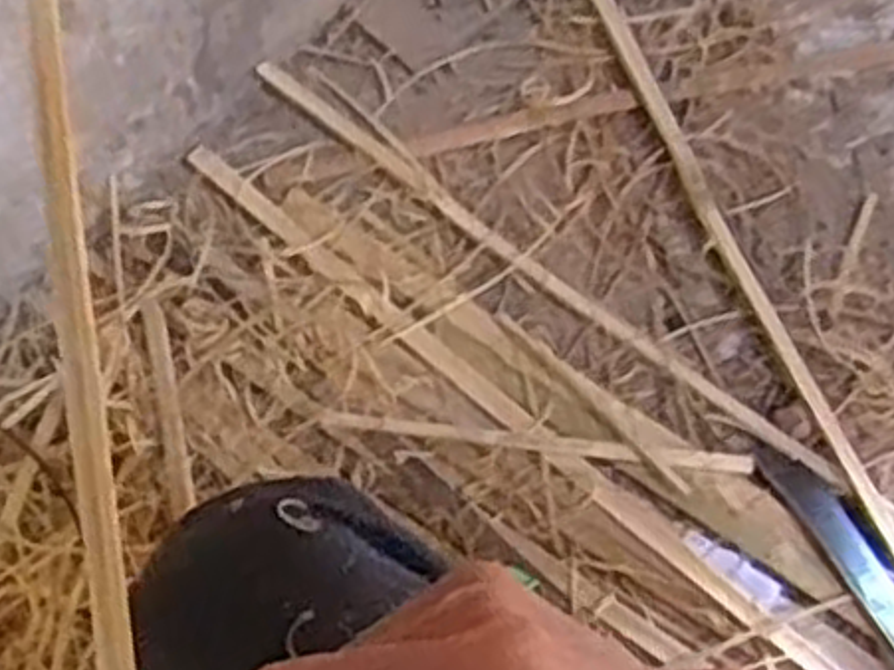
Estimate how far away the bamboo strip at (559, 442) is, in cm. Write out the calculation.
Opposite edges: (319, 418), (750, 466)
Physical span ≈ 33.7 cm
Span in pixels = √((750 − 319)² + (466 − 418)²) = 434 px
Focal length ≈ 1310 px
Distance from the camera = focal length × physical span / span in pixels = 1310 × 33.7 / 434 = 101.7 cm
